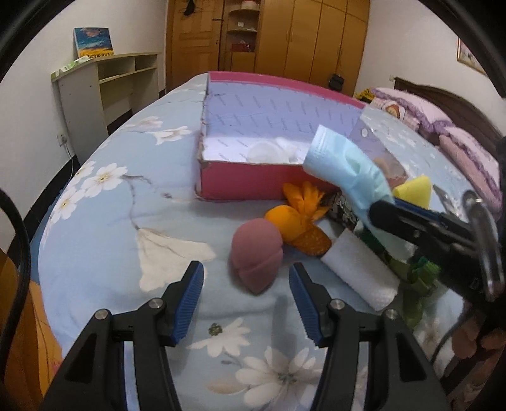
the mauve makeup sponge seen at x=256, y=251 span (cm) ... 5
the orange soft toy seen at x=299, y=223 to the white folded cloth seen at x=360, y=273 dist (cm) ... 7
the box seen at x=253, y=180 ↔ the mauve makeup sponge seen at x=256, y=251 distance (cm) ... 7
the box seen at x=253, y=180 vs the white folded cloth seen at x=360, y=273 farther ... box
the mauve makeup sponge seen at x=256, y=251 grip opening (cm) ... 4
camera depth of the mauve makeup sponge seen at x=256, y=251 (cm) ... 13
